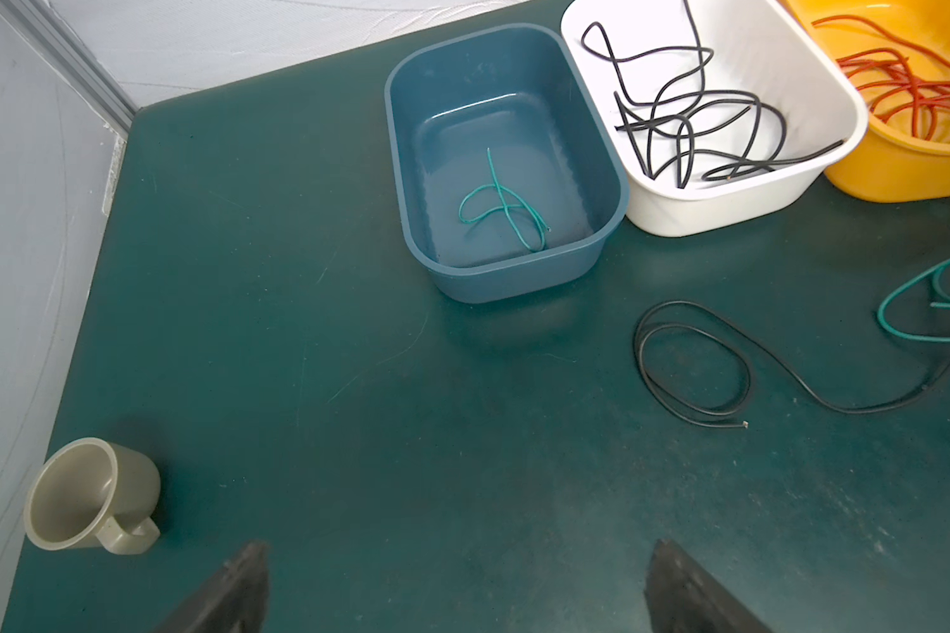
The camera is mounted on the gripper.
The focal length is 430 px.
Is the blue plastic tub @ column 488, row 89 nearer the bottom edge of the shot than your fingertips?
No
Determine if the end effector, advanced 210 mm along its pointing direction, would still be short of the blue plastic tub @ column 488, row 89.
Yes
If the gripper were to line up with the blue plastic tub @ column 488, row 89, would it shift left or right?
right
